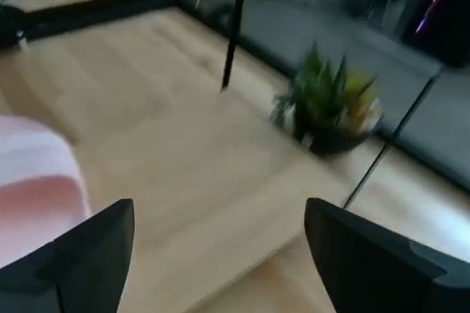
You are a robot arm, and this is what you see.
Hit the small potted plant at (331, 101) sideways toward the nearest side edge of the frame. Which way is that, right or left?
right
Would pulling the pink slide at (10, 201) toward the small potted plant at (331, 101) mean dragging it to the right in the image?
yes
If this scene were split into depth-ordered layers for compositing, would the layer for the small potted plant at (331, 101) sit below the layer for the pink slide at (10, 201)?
yes
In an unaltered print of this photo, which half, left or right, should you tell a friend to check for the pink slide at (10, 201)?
left
